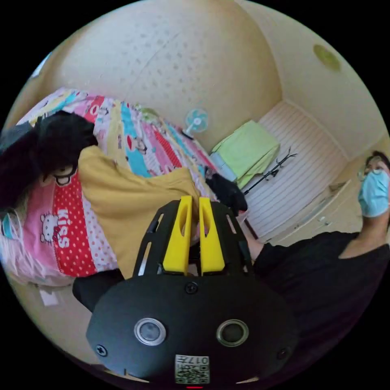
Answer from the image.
The green cloth at <248, 150> closer than 1 metre to the lens?
No
Estimate the camera's range to pixel <256, 149>.
1.88 metres
Is pixel <263, 213> set back farther from the camera than the small fan at <196, 120>?
Yes
If you stretched a string from the green cloth at <248, 150> straight to the small fan at <196, 120>, how long would it be?
1.15 metres
